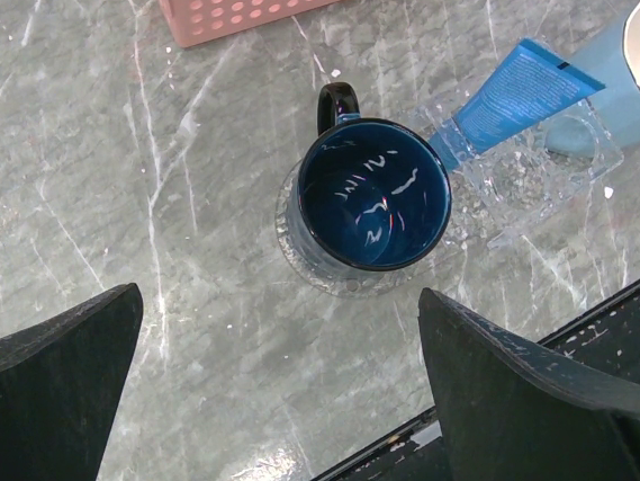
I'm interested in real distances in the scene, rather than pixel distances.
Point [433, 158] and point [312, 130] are 11.6 cm apart.
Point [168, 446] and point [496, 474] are 27.4 cm apart.
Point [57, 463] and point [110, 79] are 31.3 cm apart.
